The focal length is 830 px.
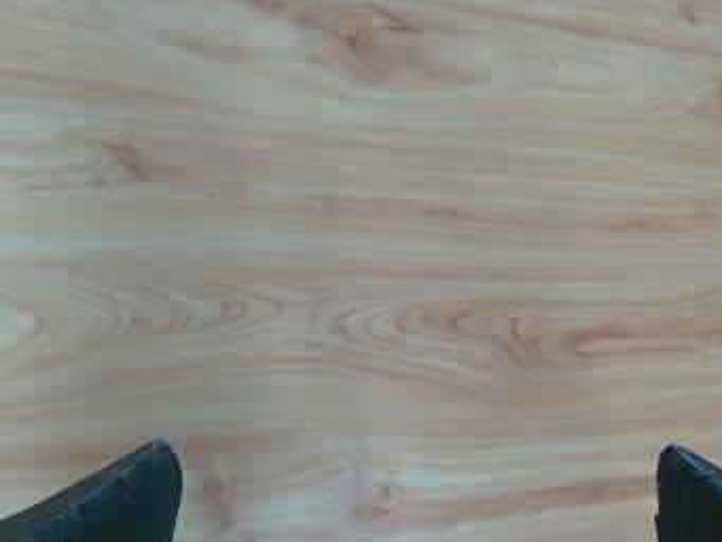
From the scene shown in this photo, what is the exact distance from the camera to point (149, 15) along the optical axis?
47.7 cm

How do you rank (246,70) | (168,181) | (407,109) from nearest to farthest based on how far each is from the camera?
1. (168,181)
2. (246,70)
3. (407,109)

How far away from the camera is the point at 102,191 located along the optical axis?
1.440ft

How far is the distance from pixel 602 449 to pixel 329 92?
0.899ft

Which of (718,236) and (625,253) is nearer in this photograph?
(625,253)

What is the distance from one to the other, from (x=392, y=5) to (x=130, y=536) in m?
0.467

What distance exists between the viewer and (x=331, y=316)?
0.463 metres

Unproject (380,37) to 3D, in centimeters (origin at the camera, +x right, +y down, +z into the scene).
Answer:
(1.3, -14.3, 52.8)

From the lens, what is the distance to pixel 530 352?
501 millimetres

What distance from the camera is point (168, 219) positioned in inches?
17.58

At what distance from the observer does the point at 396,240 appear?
0.491m

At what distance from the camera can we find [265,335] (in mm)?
446

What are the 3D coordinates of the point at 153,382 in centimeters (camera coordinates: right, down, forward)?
(-10.3, 5.6, 41.9)

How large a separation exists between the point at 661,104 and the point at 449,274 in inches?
9.08

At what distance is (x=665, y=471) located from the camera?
5.41 inches

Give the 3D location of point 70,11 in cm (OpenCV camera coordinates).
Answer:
(-15.2, -13.5, 46.2)

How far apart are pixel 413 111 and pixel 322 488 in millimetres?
237

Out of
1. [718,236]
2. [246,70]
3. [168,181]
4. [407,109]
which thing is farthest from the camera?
[718,236]

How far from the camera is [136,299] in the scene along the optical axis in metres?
0.428

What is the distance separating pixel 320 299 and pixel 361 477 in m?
0.100

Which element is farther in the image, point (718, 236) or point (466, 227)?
point (718, 236)

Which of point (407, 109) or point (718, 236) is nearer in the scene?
point (407, 109)

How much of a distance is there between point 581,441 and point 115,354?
276 mm
